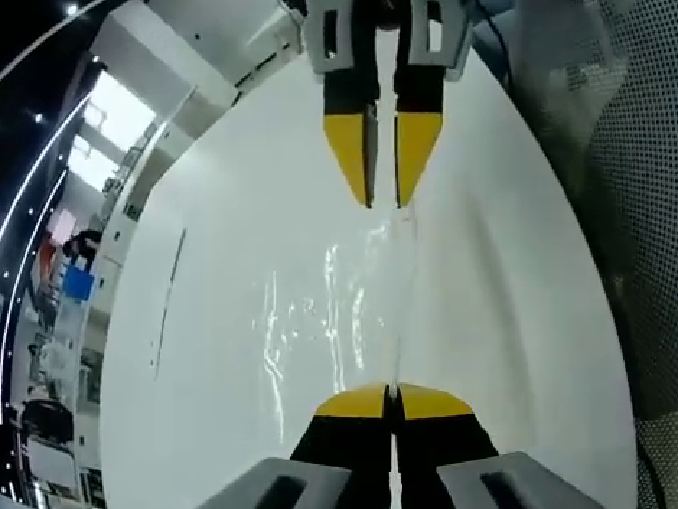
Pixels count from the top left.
Q: Is the point at column 420, row 290 out past 9 centimeters from the camera?
A: yes
Q: Is the point at column 357, row 346 out past 10 centimeters from the camera?
A: yes
Q: Is the point at column 393, row 400 out past 20 centimeters from the camera?
A: no
Q: Is the point at column 368, row 31 out past 5.7 centimeters from the camera?
A: yes
Q: Is the point at column 483, row 254 out past 30 centimeters from the camera?
A: no
Q: Is the point at column 348, row 218 out past 40 centimeters from the camera?
A: no
Q: Could you tell me how far apart the point at column 483, row 254 and the point at column 368, row 31 really are?
A: 16.0 centimeters
